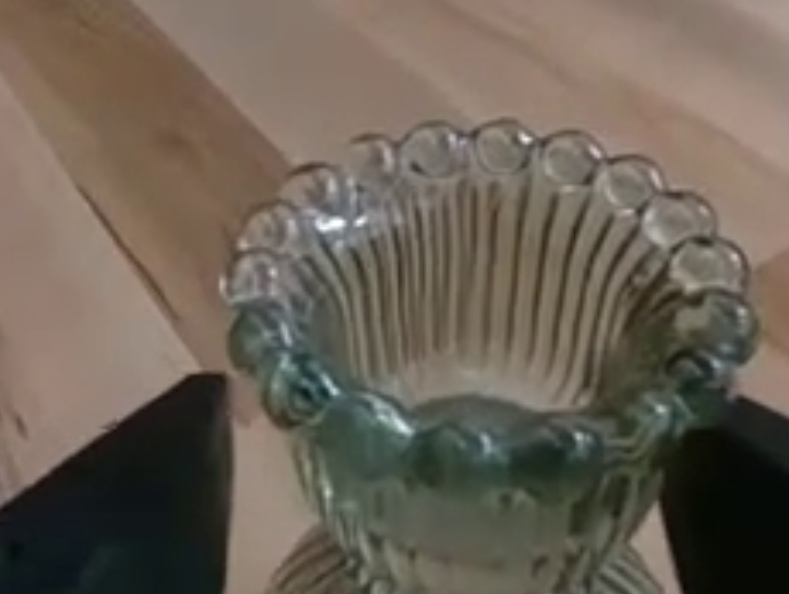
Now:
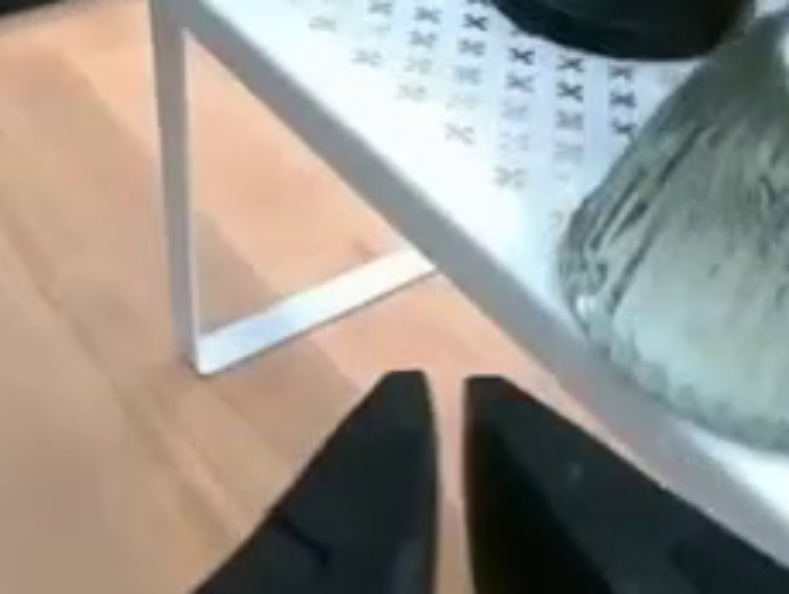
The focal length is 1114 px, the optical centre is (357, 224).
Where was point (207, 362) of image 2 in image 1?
out of view
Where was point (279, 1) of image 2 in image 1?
out of view
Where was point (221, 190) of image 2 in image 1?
out of view
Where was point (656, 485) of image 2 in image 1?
on the gripper
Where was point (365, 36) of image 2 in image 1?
out of view
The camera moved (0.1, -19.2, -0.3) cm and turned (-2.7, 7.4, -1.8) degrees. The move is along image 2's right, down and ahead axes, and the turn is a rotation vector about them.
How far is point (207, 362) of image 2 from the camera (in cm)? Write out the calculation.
In image 1: out of view, so can't triangulate
Depth ~ 38.3 cm
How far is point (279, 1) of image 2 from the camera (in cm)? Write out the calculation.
In image 1: out of view, so can't triangulate
Depth ~ 26.6 cm
